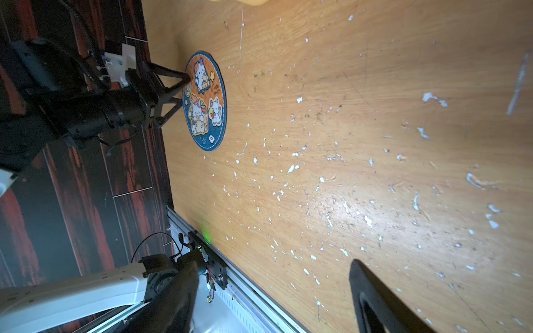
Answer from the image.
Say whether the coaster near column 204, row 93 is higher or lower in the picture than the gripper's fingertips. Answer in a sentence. The coaster near column 204, row 93 is higher in the picture.
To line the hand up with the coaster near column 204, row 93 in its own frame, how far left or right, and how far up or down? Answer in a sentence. The alignment correction needed for the coaster near column 204, row 93 in the tool frame is 0.125 meters to the left and 0.044 meters up.
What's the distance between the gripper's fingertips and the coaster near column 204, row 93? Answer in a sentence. From the fingertips, the distance to the coaster comes to 0.344 meters.
